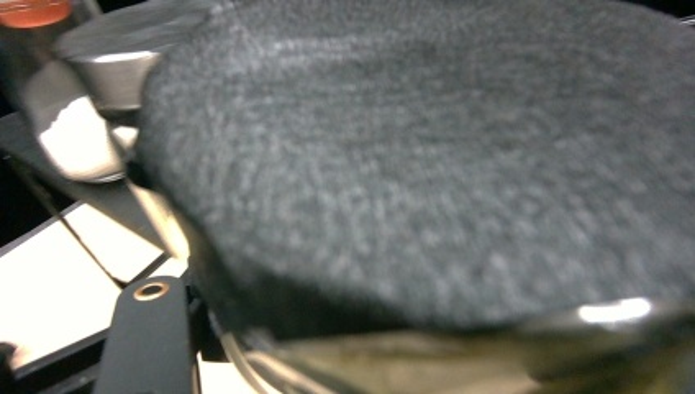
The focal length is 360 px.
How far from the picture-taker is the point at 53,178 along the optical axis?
23.0 cm

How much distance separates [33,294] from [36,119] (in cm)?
34.3

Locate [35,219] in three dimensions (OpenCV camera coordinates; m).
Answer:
(-1.039, 0.076, 1.179)

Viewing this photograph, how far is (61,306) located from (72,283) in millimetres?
30

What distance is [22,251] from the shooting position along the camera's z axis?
46.5cm

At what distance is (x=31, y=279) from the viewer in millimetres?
432

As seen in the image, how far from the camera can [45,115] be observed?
18.6 cm

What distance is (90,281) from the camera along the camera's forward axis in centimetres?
42.7

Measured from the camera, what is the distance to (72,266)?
445mm

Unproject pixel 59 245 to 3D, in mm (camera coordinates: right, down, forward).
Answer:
(-382, 65, 470)

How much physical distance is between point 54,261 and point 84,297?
85 mm

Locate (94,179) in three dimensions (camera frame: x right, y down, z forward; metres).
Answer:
(-0.152, -0.010, 0.213)

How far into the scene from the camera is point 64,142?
7.69 inches

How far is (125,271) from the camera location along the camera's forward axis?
43.6 cm

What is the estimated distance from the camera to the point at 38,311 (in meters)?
0.40
